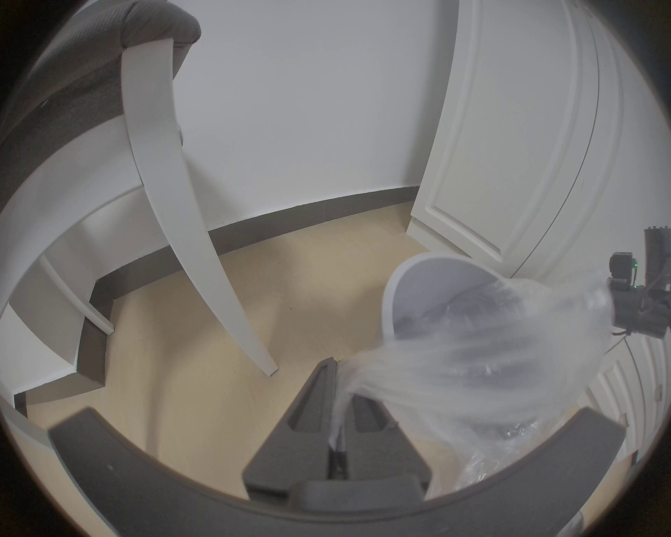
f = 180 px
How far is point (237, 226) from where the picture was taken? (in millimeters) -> 499 millimeters
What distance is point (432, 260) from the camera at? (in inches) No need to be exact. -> 9 inches
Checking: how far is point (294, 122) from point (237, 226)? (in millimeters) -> 339 millimeters
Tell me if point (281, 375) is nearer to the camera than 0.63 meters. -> Yes
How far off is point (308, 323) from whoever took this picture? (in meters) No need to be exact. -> 0.40 meters
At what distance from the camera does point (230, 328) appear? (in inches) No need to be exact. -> 6 inches
